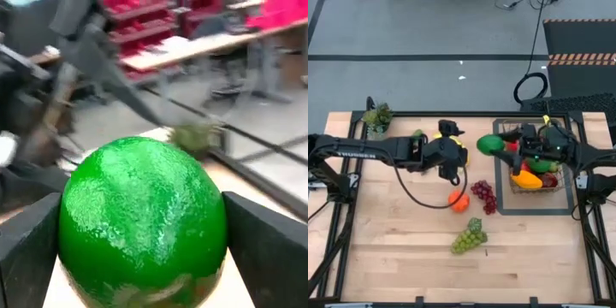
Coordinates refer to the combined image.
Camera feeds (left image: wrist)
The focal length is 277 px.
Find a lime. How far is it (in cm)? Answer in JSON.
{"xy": [142, 217], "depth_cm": 7.9}
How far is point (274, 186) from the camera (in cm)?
46.7
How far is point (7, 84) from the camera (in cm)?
19.1
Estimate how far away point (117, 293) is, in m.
0.08
